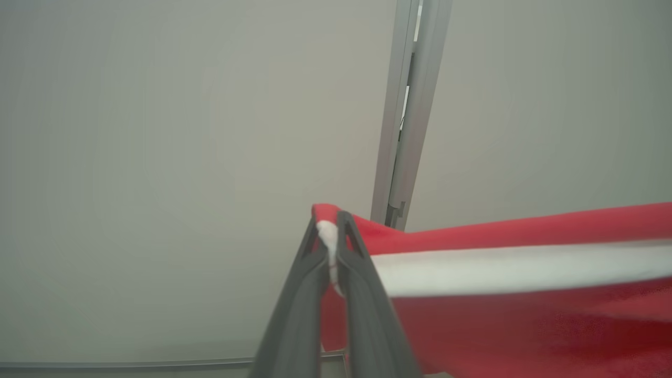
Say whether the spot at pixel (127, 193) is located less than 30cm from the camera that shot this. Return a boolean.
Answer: false
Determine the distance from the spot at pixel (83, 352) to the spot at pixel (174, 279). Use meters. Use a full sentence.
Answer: The spot at pixel (83, 352) and the spot at pixel (174, 279) are 0.313m apart.
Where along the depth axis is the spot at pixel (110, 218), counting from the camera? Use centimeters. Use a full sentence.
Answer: The spot at pixel (110, 218) sits 41.0cm from the camera.
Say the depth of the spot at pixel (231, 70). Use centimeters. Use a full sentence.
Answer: Along the camera's viewing axis, the spot at pixel (231, 70) is 34.5cm out.
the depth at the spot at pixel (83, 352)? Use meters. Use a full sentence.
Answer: The depth of the spot at pixel (83, 352) is 0.528m.
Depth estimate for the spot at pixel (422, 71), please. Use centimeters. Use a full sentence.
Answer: The spot at pixel (422, 71) lies at roughly 39.1cm from the camera.
